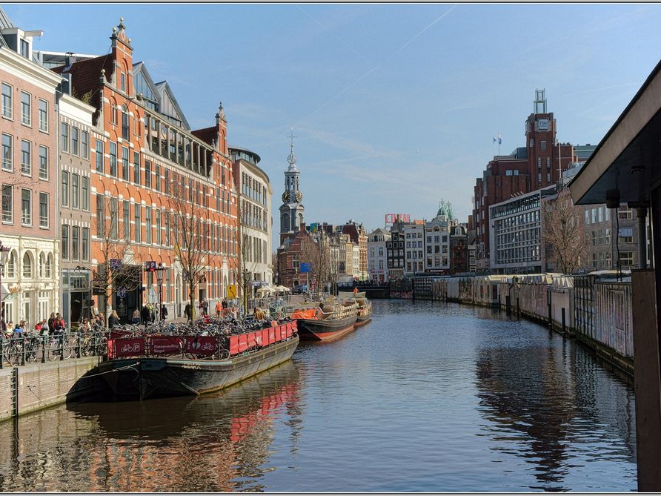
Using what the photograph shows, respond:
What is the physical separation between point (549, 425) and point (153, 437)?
12062 mm

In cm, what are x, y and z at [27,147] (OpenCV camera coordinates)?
(-1546, -515, 3781)

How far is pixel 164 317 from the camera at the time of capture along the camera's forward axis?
159 ft

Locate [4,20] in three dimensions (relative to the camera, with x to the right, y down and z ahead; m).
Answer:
(-20.33, -14.20, 46.24)

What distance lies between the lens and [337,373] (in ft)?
121

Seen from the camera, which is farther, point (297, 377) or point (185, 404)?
point (297, 377)

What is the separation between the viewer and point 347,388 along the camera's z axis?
31.5 metres

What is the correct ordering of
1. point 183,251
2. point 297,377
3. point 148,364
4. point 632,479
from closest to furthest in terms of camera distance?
point 632,479, point 148,364, point 297,377, point 183,251

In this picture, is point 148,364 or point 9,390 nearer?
point 9,390

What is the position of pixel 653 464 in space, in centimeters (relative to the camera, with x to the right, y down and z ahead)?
(425, 285, 972)

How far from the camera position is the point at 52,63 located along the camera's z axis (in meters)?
58.7

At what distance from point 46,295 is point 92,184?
28.9ft

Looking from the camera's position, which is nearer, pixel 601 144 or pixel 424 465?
pixel 601 144

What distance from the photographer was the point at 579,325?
50.5 metres

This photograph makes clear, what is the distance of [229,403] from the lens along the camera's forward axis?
27.7 m

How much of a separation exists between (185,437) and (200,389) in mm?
7318

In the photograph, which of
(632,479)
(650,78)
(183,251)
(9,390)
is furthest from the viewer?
(183,251)

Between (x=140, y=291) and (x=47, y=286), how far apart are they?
513 inches

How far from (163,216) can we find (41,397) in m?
33.6

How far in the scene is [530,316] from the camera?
76.7 metres

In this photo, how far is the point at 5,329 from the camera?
1202 inches

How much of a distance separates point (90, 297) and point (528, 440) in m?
30.9

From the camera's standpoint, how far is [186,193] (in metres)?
63.2
